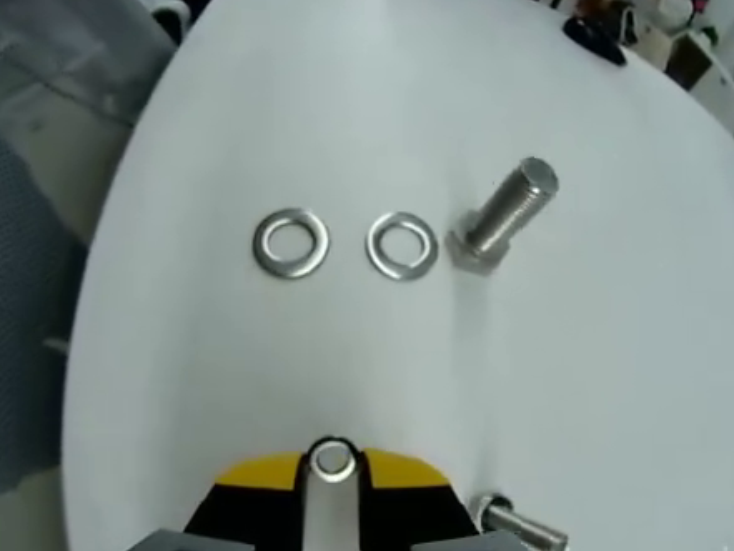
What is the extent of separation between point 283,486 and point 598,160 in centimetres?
30.1

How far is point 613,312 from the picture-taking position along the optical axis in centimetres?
18.2

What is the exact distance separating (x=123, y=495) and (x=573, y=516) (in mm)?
231

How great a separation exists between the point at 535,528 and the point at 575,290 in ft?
0.44

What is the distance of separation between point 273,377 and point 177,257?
0.250 feet

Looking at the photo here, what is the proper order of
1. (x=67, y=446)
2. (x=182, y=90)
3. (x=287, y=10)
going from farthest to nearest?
(x=287, y=10)
(x=182, y=90)
(x=67, y=446)

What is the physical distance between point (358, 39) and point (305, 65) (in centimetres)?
6.0

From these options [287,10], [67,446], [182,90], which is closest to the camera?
[67,446]

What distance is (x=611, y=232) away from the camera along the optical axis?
0.20 metres

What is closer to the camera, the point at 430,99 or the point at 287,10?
the point at 430,99

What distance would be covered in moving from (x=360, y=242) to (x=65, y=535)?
22.5 centimetres

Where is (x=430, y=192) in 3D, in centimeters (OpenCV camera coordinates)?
(3.5, -4.6, 18.8)

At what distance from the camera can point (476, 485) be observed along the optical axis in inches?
5.39

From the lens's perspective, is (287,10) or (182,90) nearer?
(182,90)

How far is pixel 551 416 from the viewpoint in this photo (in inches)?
6.04

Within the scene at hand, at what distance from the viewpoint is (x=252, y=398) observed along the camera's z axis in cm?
13.8

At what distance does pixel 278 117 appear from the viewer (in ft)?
0.64

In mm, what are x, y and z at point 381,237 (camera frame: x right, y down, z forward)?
(8, -19, 173)

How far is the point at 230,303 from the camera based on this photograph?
151mm

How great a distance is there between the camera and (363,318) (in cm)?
15.8

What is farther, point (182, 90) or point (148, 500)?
point (182, 90)

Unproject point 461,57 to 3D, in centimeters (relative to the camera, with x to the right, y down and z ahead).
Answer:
(8.5, -18.3, 24.9)

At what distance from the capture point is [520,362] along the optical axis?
0.529 feet
